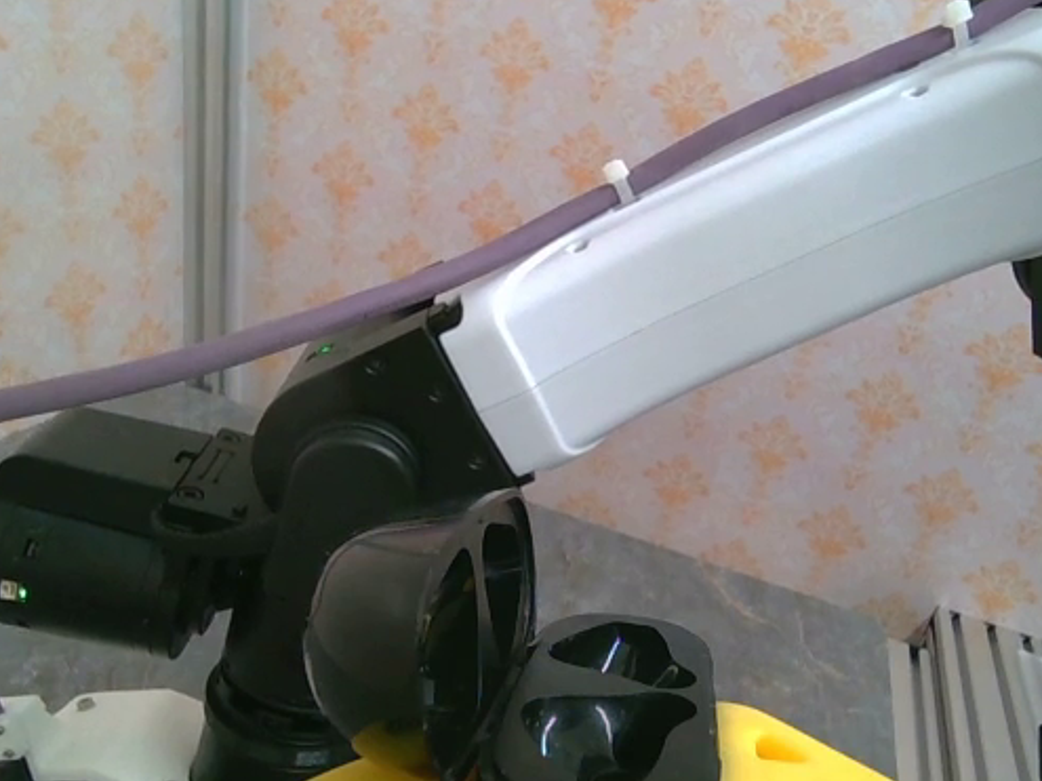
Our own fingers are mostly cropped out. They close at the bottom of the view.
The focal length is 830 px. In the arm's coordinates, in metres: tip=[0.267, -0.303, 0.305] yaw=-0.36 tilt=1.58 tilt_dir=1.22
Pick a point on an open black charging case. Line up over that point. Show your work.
Open black charging case: at (596, 731)
Where the gripper would land: (591, 765)
Offset right in the picture ≈ -0.003 m
Offset up in the picture ≈ -0.007 m, after correcting for the viewing angle (in raw pixels, the point is above the landing spot)
Picture right, in the arm's axes = (cos(yaw), sin(yaw)) = (cos(-0.36), sin(-0.36)) = (0.936, -0.352)
Picture up, in the arm's axes = (-sin(yaw), cos(yaw)) = (0.352, 0.936)
Move = offset right × picture right + offset up × picture up = -0.003 × (0.936, -0.352) + (-0.007) × (0.352, 0.936) = (-0.005, -0.005) m
New position = tip + move = (0.267, -0.303) + (-0.005, -0.005) = (0.262, -0.308) m
Distance to move = √((-0.005)² + (-0.005)²) = 0.007 m
Lined up before moving (within 0.02 m)? 0.007 < 0.02, so yes
